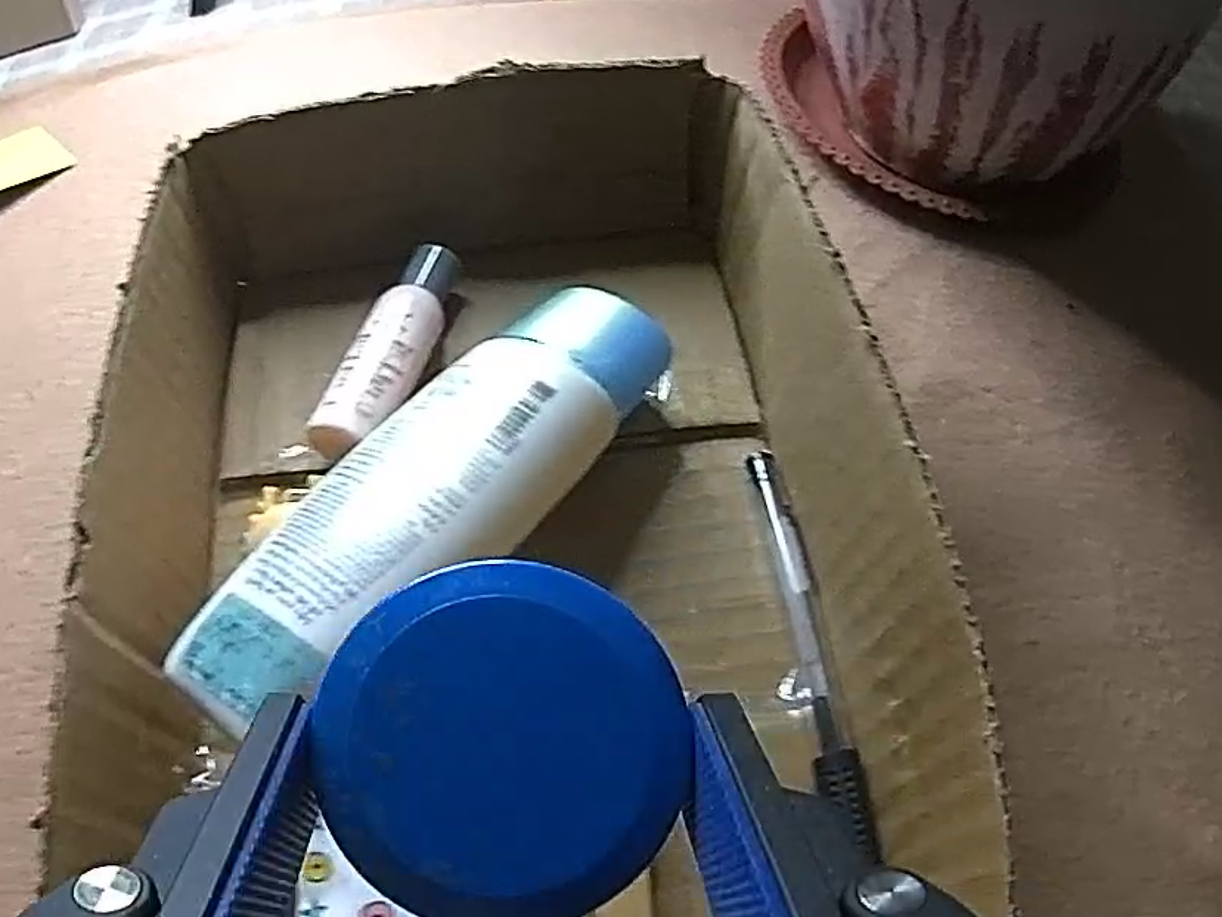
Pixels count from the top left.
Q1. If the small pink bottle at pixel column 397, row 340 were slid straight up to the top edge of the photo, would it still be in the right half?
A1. no

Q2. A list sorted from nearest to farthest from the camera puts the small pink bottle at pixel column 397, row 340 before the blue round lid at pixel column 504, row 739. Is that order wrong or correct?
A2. wrong

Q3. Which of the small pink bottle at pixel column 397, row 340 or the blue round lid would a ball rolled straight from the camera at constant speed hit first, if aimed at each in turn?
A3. the blue round lid

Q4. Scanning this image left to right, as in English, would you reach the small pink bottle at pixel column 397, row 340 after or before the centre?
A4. before

